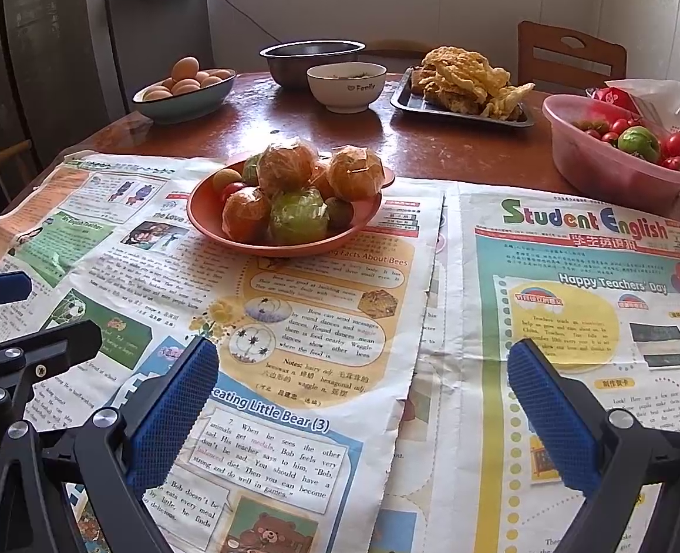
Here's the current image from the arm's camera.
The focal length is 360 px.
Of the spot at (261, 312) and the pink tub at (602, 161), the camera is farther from the pink tub at (602, 161).
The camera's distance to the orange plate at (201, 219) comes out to 26.9 cm.
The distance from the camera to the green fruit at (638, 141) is 23.8 cm.
